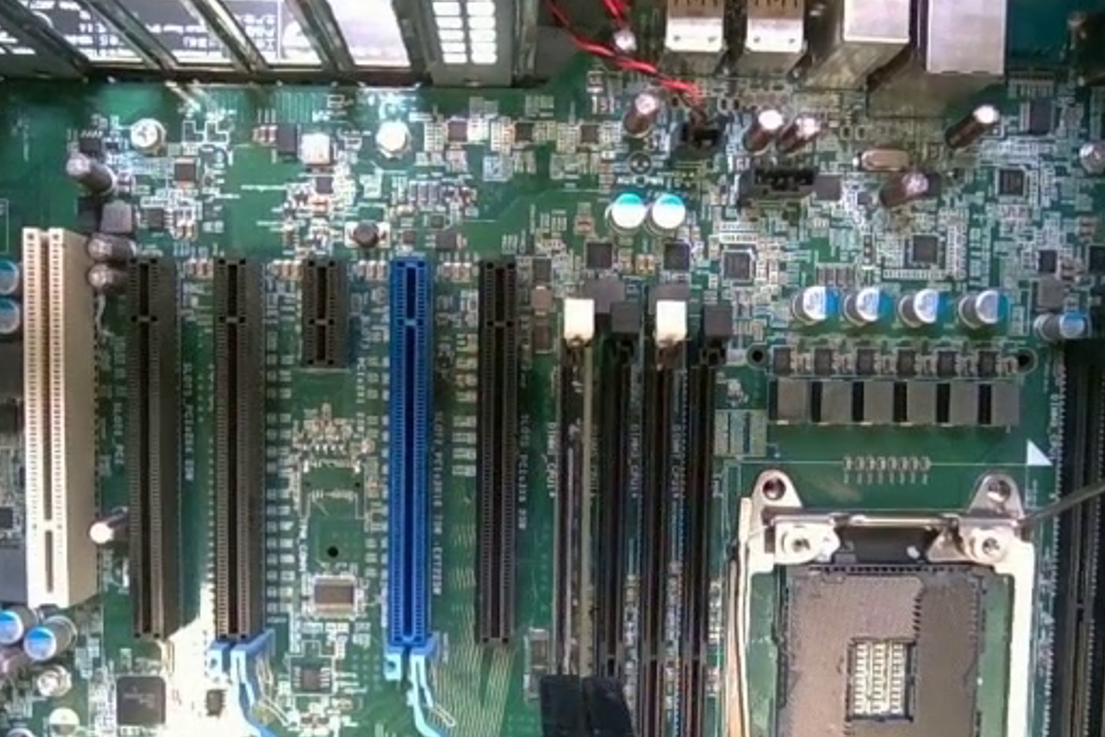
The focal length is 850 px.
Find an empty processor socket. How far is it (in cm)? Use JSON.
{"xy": [884, 660], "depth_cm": 20.8}
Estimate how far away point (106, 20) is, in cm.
17.2
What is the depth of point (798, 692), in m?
0.208
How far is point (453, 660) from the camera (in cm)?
20.9
